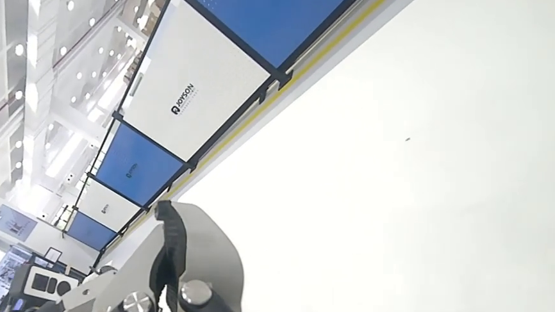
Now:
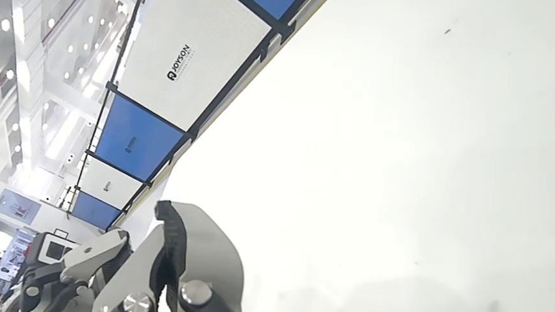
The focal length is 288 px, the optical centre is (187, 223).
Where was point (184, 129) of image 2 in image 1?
[184, 160]
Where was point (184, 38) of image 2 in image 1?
[189, 77]
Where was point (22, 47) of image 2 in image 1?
[33, 71]
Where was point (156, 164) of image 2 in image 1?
[154, 191]
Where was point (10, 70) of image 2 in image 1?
[19, 90]
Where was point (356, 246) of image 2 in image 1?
[332, 309]
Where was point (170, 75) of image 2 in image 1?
[174, 110]
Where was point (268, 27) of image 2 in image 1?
[267, 73]
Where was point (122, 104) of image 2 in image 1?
[126, 132]
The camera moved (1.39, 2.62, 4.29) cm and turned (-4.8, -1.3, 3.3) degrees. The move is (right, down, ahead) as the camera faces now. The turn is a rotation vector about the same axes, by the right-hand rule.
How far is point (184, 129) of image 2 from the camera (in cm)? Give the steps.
In image 1: (184, 160)
Lens distortion: small
With the camera's turn undone = (184, 160) rotated by (4.8, 1.3, -3.3) degrees = (186, 134)
Parallax in y = 134 - 129 = 5 px, too small to triangulate
Depth by eye ≈ 291.6 cm
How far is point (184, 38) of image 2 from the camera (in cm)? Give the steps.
In image 1: (189, 77)
Lens distortion: small
With the camera's turn undone = (189, 77) rotated by (4.8, 1.3, -3.3) degrees = (186, 45)
Parallax in y = 45 - 38 = 7 px, too small to triangulate
Depth by eye ≈ 220.9 cm
